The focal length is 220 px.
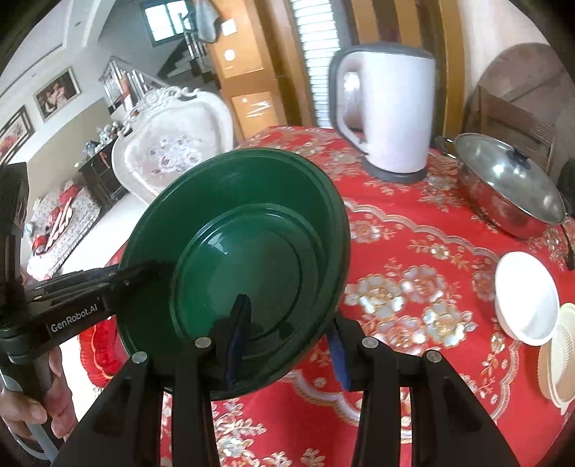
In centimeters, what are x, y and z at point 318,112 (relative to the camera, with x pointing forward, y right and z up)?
(94.6, 16.5, 65.1)

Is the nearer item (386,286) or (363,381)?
(363,381)

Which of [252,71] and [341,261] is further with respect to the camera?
[252,71]

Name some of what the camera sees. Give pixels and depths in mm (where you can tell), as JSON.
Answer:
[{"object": "white bowl", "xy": [526, 294]}, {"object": "white electric kettle", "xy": [388, 107], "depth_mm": 271}, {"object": "glass lid", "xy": [510, 183]}]

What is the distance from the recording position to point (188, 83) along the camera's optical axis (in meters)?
2.494

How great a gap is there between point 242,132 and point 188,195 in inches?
47.45

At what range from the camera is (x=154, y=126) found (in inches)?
24.43

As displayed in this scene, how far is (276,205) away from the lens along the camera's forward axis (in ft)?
0.565

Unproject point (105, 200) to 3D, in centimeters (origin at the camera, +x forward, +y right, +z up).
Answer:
(233.8, -253.9, 61.5)

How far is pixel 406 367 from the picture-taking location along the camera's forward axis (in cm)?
6.4

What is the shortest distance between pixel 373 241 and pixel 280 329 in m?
0.208

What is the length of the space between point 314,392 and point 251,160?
222 mm

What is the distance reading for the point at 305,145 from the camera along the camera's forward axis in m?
0.517

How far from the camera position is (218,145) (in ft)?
2.506

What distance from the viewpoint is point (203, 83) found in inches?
102.38

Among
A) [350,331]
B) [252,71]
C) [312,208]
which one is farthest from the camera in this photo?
[252,71]

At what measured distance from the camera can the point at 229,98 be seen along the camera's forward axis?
1.031 metres

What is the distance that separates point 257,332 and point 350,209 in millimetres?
262
